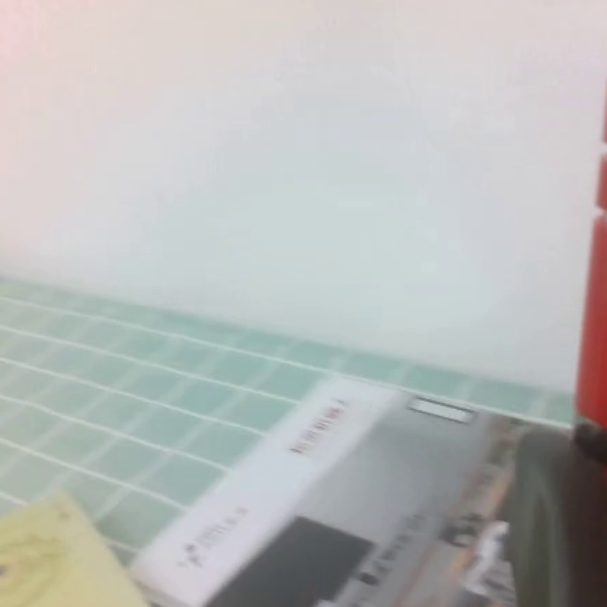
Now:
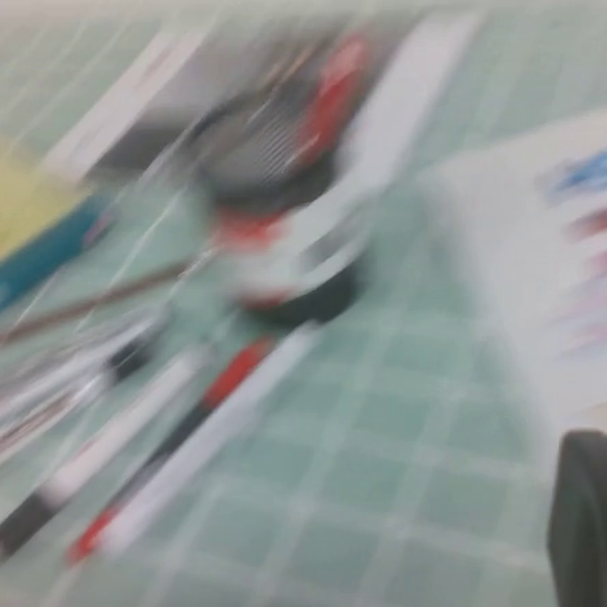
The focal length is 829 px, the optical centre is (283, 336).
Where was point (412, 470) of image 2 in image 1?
out of view
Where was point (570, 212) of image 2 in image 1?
out of view
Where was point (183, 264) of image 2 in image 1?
out of view
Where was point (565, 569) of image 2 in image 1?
on the gripper
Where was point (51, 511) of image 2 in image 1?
out of view
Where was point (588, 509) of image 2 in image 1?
on the gripper
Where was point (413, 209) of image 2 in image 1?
out of view
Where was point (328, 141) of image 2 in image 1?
out of view
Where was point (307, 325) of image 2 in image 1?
out of view
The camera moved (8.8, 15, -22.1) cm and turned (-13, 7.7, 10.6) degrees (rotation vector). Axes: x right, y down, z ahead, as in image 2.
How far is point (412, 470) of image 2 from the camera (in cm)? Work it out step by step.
Match in image 1: out of view, so can't triangulate
Estimated depth: about 40.2 cm
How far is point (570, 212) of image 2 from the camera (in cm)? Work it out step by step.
Match in image 1: out of view, so can't triangulate
Estimated depth: about 49.4 cm
